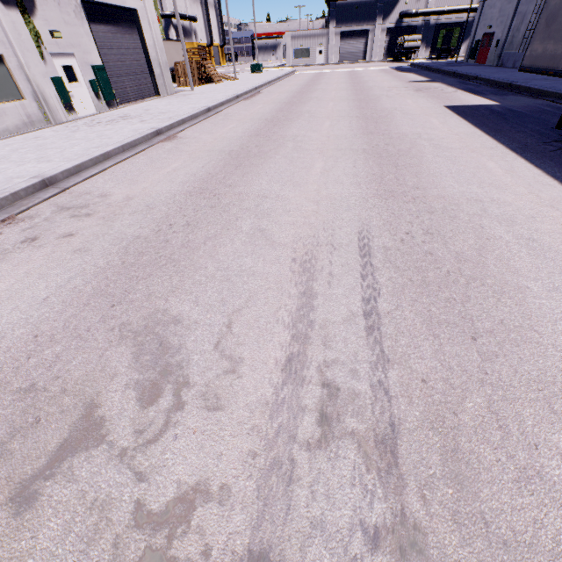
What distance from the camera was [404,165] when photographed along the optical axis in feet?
21.1

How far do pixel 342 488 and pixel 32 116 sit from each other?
55.8 feet

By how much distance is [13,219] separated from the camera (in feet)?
17.2

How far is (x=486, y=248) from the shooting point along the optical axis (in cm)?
370

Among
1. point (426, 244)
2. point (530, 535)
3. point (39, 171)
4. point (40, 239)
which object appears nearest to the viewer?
point (530, 535)

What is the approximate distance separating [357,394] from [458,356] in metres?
1.00

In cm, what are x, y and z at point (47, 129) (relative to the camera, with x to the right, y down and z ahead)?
(-928, -603, 1119)

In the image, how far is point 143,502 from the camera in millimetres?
1760

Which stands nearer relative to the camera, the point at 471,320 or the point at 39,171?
the point at 471,320

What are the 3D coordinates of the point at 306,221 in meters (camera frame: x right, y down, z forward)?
(0.42, -0.96, 4.55)

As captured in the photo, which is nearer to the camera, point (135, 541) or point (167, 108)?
point (135, 541)

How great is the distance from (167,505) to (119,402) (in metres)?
0.91

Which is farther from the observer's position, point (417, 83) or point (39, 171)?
point (417, 83)

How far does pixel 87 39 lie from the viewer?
1419cm

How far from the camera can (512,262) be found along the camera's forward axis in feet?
11.3

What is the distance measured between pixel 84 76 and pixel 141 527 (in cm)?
1943

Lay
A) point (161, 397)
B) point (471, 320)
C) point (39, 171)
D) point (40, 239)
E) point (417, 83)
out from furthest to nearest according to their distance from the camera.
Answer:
point (417, 83), point (39, 171), point (40, 239), point (471, 320), point (161, 397)

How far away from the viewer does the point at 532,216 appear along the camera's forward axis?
14.1 feet

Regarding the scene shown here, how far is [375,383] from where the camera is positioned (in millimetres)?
2303

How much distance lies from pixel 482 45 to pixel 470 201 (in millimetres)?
36739

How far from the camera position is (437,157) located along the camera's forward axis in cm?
675

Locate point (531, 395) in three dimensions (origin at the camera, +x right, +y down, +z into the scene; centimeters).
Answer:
(193, 88, 216)

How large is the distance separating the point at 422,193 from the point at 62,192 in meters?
7.51
